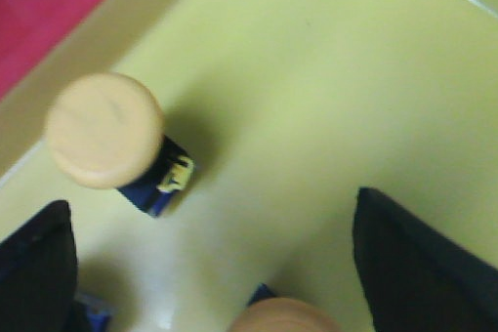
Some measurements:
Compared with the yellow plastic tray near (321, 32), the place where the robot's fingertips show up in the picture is lower.
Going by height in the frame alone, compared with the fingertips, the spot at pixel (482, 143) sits higher.
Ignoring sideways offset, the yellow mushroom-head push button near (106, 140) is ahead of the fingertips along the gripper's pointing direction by 3.8 centimeters.
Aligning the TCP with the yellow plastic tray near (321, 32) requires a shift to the right.
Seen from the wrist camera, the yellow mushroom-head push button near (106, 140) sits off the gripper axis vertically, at 0.6 centimeters up.
